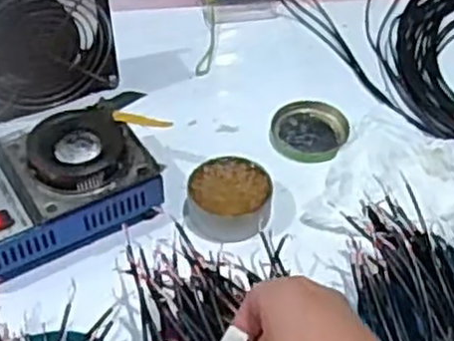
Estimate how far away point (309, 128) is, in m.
0.63
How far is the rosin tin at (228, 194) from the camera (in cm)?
57.3
